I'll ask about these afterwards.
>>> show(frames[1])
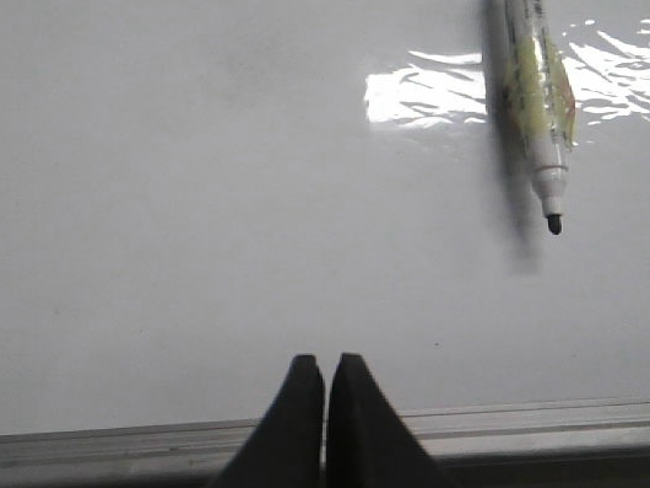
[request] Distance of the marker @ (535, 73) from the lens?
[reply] approximately 246 millimetres
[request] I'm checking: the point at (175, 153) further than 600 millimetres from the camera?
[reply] no
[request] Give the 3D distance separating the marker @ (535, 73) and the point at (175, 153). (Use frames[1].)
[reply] approximately 154 millimetres
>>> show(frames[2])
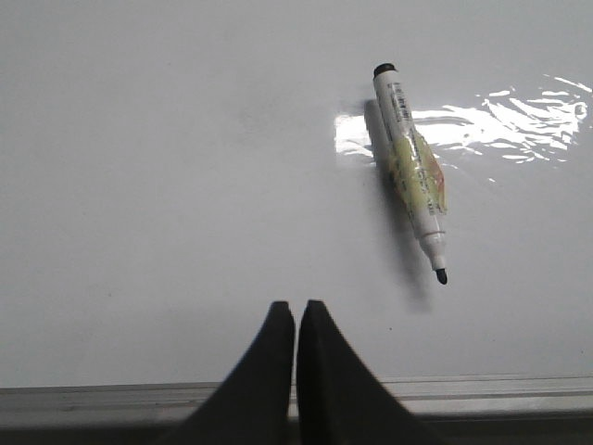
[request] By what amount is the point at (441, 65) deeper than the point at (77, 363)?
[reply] approximately 64 millimetres
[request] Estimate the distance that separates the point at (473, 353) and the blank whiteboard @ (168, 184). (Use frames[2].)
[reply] approximately 191 millimetres
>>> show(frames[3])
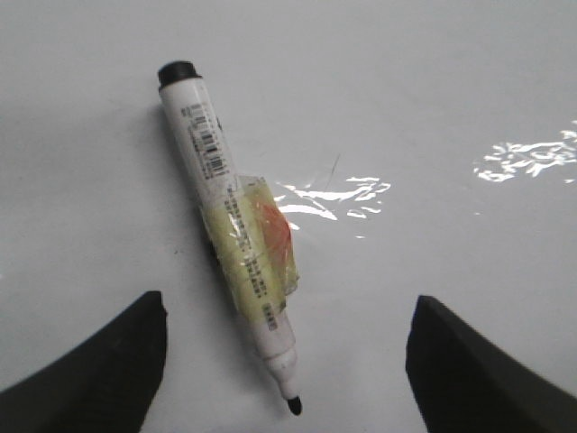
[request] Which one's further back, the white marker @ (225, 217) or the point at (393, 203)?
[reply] the point at (393, 203)
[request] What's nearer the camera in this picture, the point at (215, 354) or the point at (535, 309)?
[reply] the point at (215, 354)
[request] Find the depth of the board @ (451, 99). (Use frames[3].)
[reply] approximately 195 millimetres
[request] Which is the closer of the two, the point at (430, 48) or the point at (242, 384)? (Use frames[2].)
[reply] the point at (242, 384)
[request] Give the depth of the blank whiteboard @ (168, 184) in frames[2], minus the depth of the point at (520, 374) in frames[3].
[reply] 188 millimetres
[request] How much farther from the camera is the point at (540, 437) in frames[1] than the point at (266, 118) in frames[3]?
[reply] 45 millimetres
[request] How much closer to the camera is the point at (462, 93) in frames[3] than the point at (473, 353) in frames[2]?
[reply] 42 millimetres
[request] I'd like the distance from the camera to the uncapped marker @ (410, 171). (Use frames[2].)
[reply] approximately 244 millimetres
